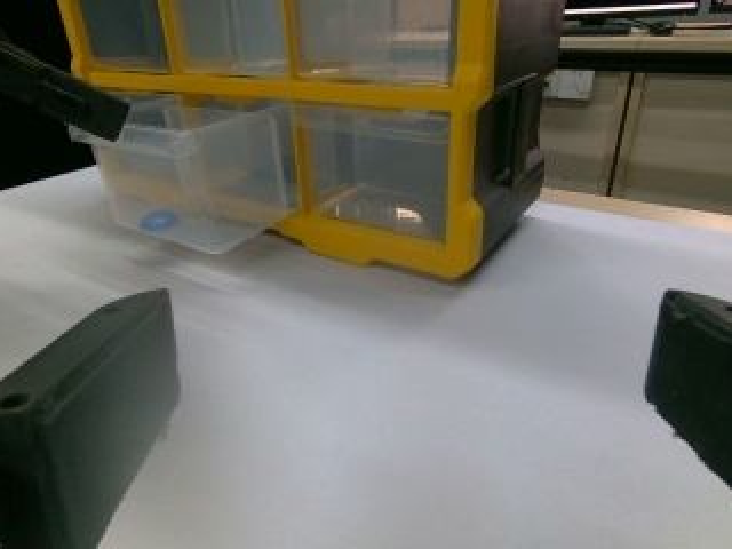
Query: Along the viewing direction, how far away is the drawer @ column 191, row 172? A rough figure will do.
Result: 29cm
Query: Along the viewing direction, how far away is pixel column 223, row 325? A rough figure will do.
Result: 29cm
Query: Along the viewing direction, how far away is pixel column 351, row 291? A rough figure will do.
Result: 32cm
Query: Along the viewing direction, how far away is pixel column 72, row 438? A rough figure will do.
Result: 6cm
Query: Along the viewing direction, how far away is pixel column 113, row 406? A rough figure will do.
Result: 7cm
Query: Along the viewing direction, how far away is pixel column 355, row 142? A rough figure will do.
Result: 33cm
